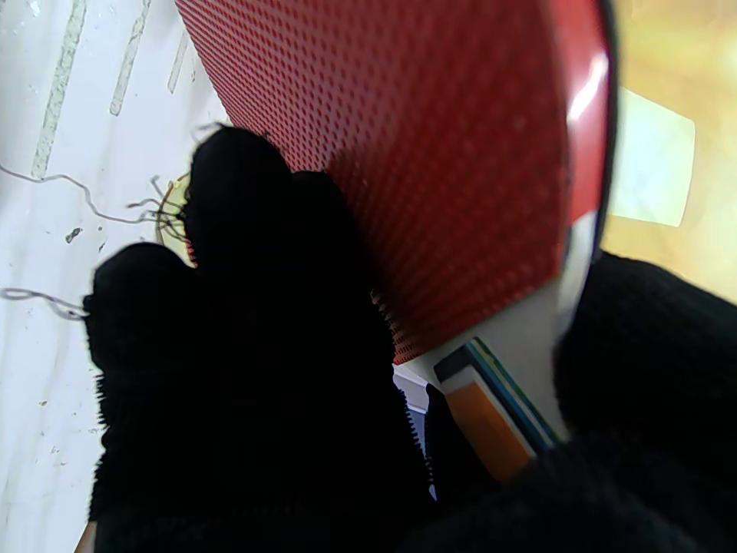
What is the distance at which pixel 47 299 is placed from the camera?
0.826 ft

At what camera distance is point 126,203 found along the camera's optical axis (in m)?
0.29

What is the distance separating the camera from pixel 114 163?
26.8 centimetres

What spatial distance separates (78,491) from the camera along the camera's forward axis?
355 mm

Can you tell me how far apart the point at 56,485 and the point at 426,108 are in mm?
401

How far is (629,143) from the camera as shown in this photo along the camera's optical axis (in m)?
0.61

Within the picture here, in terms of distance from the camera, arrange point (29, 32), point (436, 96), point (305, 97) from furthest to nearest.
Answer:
point (29, 32) → point (305, 97) → point (436, 96)

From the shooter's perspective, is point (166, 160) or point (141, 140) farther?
point (166, 160)

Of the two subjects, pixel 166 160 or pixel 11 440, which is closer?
pixel 11 440

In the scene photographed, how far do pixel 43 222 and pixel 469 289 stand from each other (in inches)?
9.79

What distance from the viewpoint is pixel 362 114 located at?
0.08m

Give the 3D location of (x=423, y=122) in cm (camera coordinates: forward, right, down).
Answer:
(7.0, 0.9, -2.6)

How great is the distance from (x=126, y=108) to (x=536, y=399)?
0.29m

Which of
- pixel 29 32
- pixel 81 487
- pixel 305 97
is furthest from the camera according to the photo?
pixel 81 487

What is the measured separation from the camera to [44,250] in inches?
9.34

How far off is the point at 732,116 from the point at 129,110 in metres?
0.82

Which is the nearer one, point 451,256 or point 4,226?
point 451,256

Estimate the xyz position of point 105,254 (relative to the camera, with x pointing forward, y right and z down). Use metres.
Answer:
(0.288, -0.179, -0.015)

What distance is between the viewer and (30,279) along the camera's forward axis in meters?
0.23

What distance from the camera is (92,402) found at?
332 millimetres

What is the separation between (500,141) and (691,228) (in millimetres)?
684

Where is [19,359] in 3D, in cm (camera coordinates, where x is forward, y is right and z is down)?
(24.6, -20.3, 4.8)
